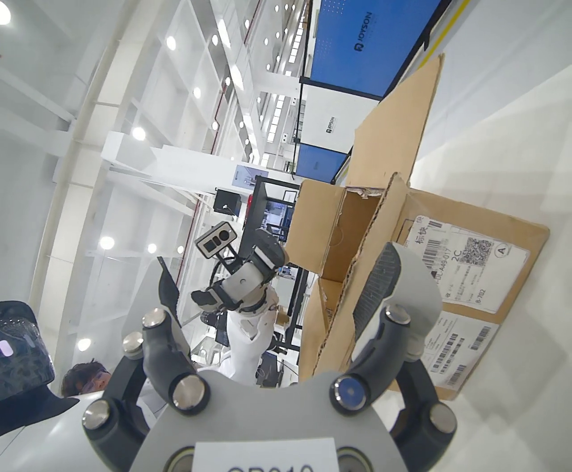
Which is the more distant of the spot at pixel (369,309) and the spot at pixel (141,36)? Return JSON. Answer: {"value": "spot at pixel (141,36)"}
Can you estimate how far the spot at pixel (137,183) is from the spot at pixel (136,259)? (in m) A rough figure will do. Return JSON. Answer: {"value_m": 1.6}
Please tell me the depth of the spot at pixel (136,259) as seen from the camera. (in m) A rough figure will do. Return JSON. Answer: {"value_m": 4.4}
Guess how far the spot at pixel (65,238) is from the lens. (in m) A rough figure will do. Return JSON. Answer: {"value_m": 2.9}
